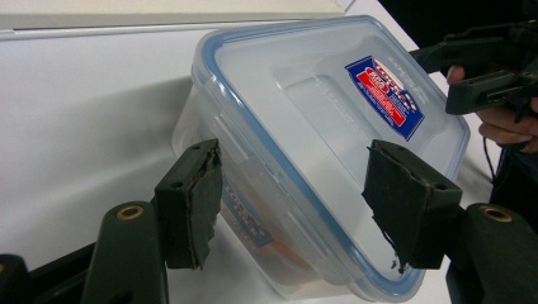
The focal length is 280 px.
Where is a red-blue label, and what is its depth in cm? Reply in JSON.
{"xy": [388, 98], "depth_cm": 17.5}
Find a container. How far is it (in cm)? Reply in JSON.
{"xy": [292, 202], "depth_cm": 10.2}
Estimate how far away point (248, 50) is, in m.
0.127
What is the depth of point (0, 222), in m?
0.103
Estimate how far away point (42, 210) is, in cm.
11.1
